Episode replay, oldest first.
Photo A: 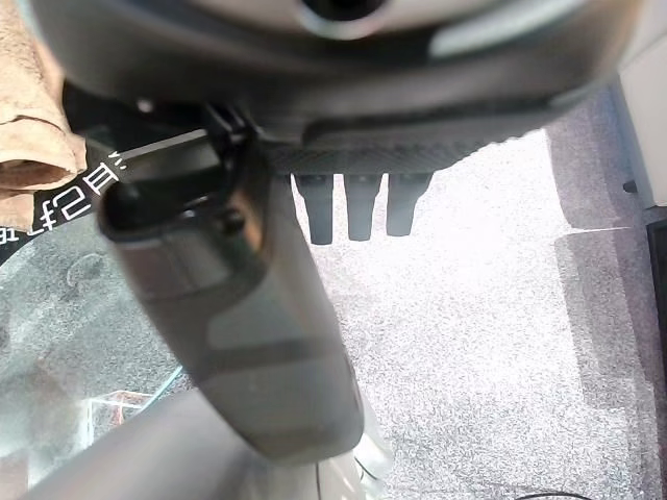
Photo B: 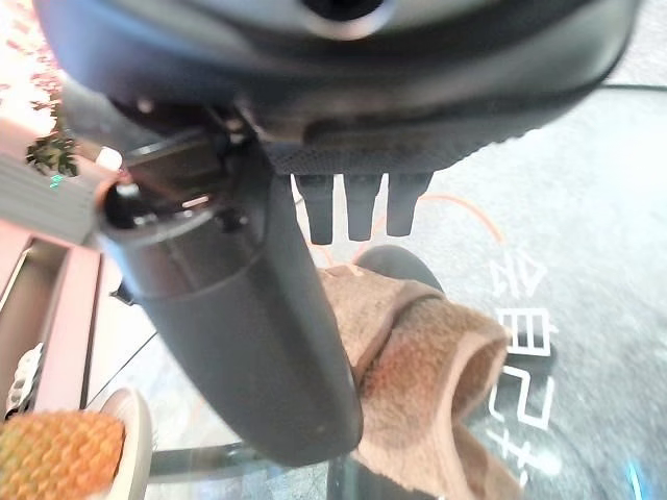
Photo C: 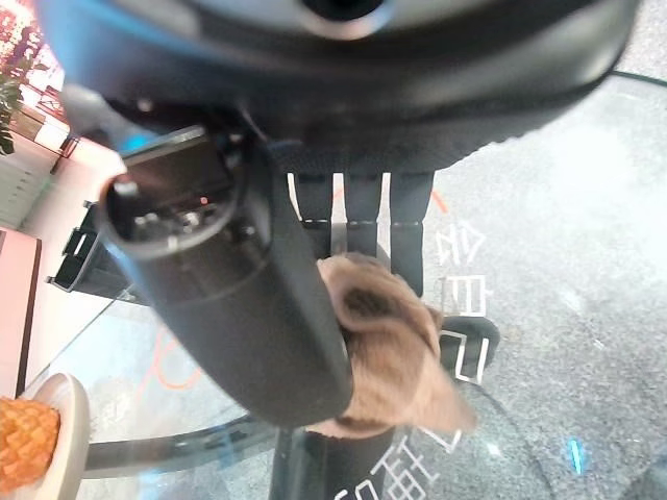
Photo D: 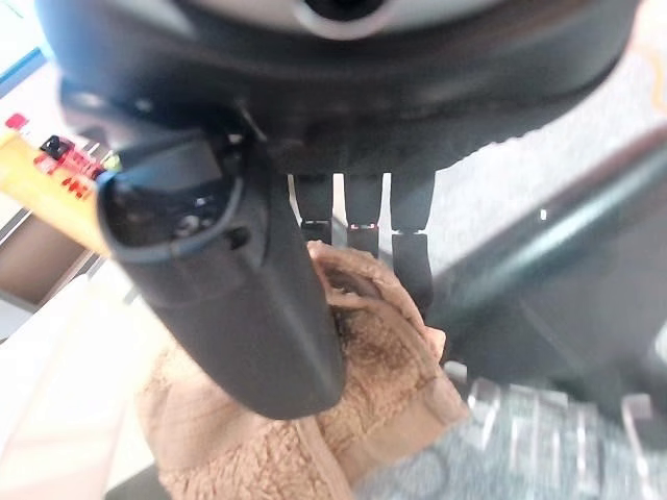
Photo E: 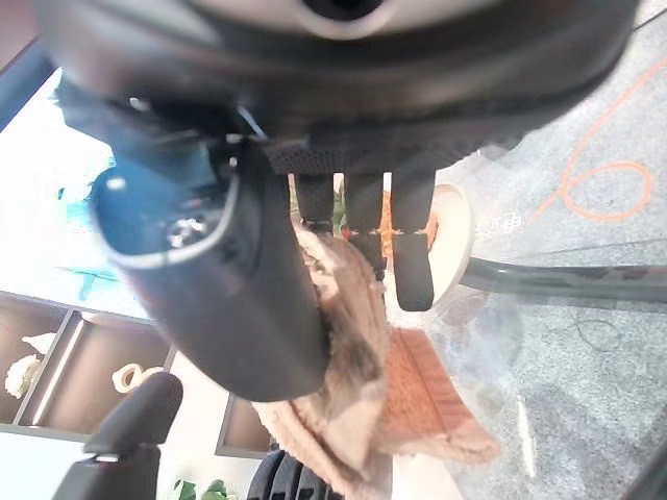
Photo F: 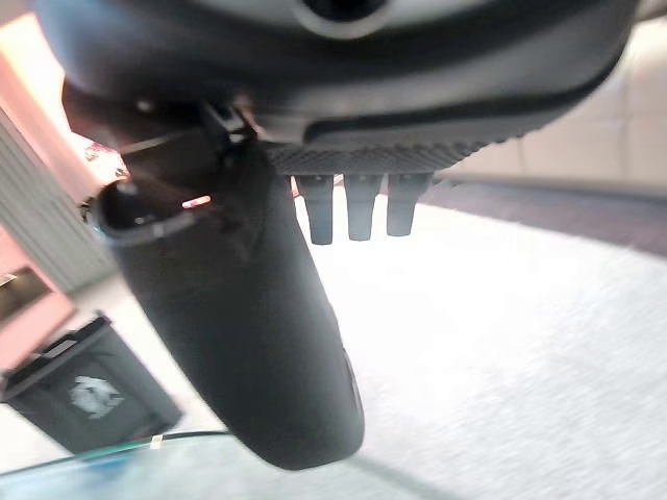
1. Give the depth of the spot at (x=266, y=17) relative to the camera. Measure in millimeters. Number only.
43
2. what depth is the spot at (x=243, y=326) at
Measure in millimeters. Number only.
68
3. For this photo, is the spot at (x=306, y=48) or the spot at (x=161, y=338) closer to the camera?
spot at (x=306, y=48)
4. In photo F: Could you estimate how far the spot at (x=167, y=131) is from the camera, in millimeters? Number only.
53
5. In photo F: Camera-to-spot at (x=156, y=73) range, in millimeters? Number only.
47
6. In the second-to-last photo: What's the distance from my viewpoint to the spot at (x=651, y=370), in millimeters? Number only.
436
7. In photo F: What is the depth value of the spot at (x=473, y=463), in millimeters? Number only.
420
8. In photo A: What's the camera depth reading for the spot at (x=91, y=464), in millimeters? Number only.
149
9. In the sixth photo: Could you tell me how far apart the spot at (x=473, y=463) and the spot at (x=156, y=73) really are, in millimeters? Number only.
527
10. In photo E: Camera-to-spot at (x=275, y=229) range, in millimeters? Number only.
63
